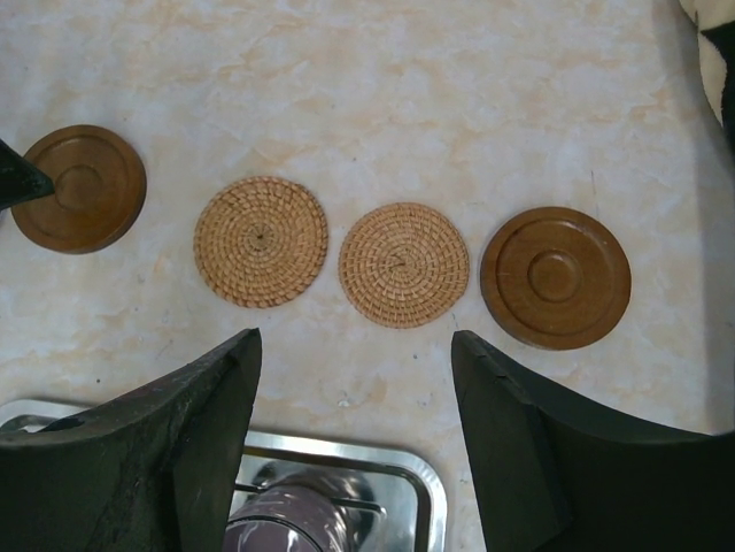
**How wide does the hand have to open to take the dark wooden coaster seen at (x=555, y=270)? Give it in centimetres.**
11.1 cm

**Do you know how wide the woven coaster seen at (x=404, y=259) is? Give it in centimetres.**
9.8 cm

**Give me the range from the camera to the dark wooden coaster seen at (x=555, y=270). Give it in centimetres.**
33.9 cm

